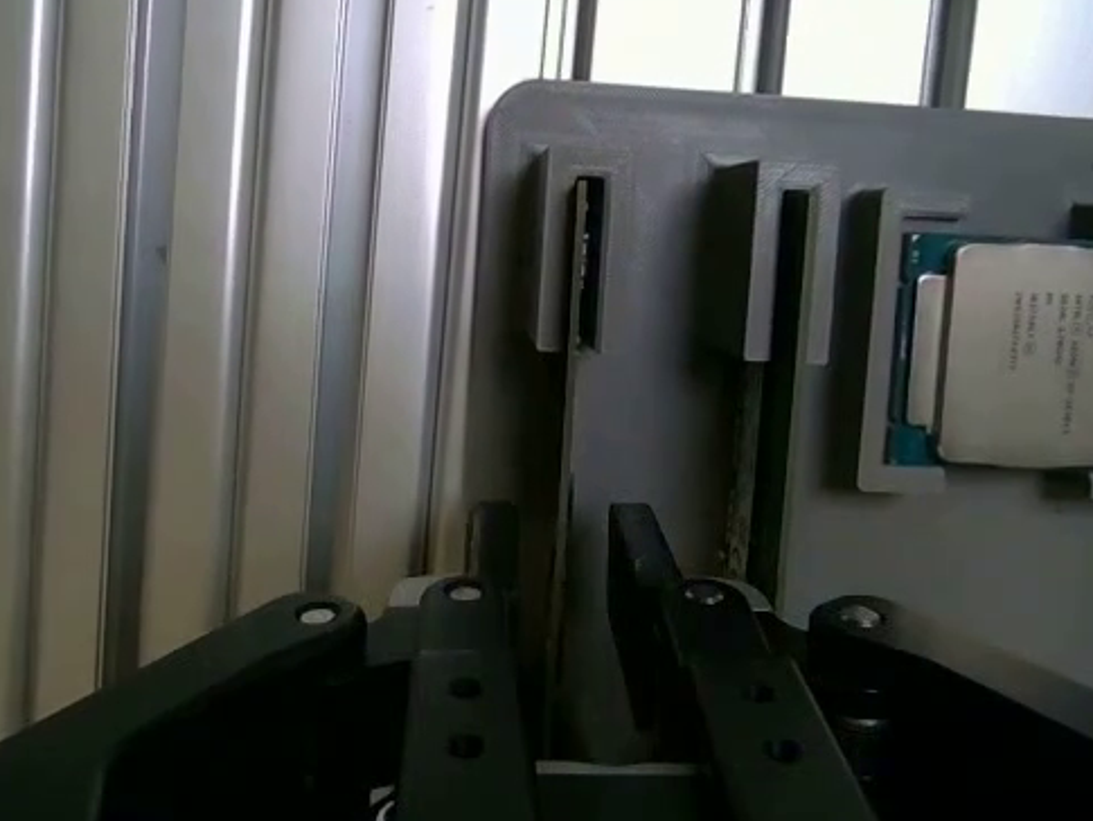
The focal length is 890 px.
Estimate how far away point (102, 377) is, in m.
0.179
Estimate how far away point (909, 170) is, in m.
0.178
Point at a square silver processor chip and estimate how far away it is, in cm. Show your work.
Pixel: (1035, 380)
Endpoints: (1030, 468), (1048, 248)
Size in the image = √((1048 - 1030)² + (468 - 248)²) = 221 px
Real size ≈ 4.2 cm
Distance = focal length × real size / size in the image = 890 × 4.2 / 221 = 16.9 cm
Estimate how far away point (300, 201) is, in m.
0.178
